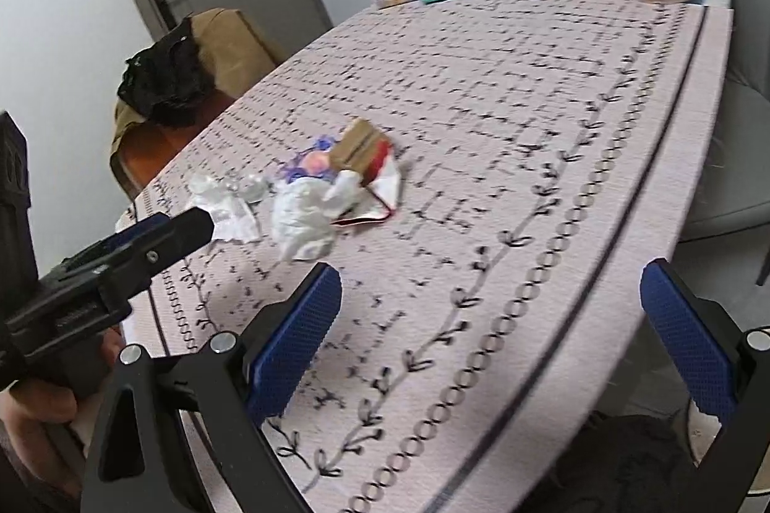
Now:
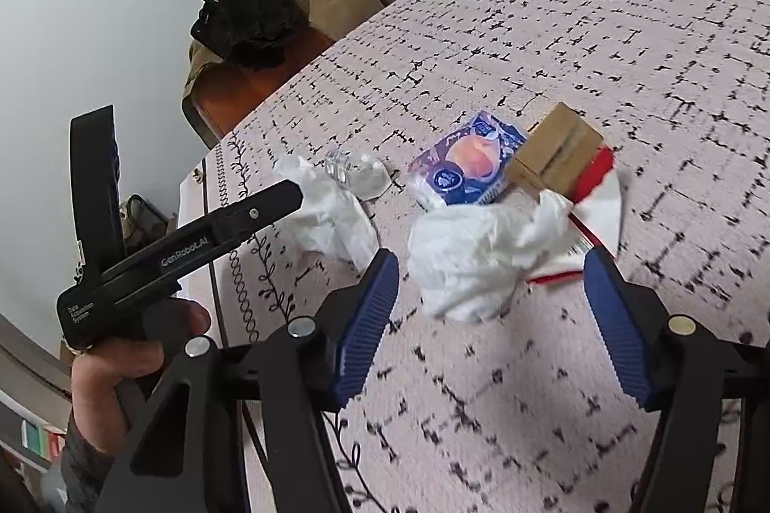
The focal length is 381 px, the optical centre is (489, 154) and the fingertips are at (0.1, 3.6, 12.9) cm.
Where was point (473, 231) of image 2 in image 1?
[296, 192]
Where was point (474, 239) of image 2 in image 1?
[297, 196]
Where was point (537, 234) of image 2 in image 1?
[335, 193]
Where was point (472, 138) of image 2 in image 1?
[317, 152]
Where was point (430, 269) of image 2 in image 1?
[280, 225]
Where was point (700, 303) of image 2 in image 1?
[448, 231]
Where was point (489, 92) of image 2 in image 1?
[335, 124]
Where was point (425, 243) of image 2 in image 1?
[277, 211]
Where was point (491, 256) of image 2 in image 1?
[310, 209]
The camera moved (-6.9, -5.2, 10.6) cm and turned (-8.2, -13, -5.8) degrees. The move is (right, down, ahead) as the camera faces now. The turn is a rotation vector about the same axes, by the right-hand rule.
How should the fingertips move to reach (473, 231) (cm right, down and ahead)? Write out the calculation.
In image 1: (296, 192)
Lens distortion: noticeable, but triangulation still works here
Without the rotation = (296, 192) rotated by (8.2, 13, 5.8) degrees = (395, 122)
Parallax in y = 122 − 231 = -109 px
Pixels from centre = 122 − 154 = -32 px
Depth = (focal length × move down − pixels from centre × move ahead) ÷ parallax = (381 × (-5.2) − (-32) × 10.6) ÷ (-109) = (-1981.2 − (-339.2)) ÷ (-109) = -1642 ÷ (-109) = 15.1 cm
Right of the camera = (x − centre x) × depth ÷ focal length = (473 − 489) × 15.1 ÷ 381 = -0.6 cm
Down from the camera = (y − centre y) × depth ÷ focal length = (231 − 154) × 15.1 ÷ 381 = 3.1 cm
Offset = (right, down, depth) − fingertips = (-0.6, 3.1, 15.1) − (0.1, 3.6, 12.9) = (-0.7, -0.5, 2.2) cm
Is that point where the fingertips would close? no
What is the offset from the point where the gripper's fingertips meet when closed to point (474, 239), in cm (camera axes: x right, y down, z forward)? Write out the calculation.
In image 1: (297, 196)
Lens distortion: noticeable, but triangulation still works here
Without the rotation = (297, 196) rotated by (8.2, 13, 5.8) degrees = (396, 126)
Parallax in y = 126 − 239 = -113 px
Pixels from centre = 126 − 154 = -28 px
Depth = (focal length × move down − pixels from centre × move ahead) ÷ parallax = (381 × (-5.2) − (-28) × 10.6) ÷ (-113) = (-1981.2 − (-296.8)) ÷ (-113) = -1684.4 ÷ (-113) = 14.9 cm
Right of the camera = (x − centre x) × depth ÷ focal length = (474 − 489) × 14.9 ÷ 381 = -0.6 cm
Down from the camera = (y − centre y) × depth ÷ focal length = (239 − 154) × 14.9 ÷ 381 = 3.3 cm
Offset = (right, down, depth) − fingertips = (-0.6, 3.3, 14.9) − (0.1, 3.6, 12.9) = (-0.7, -0.3, 2.0) cm
Is that point where the fingertips would close? no
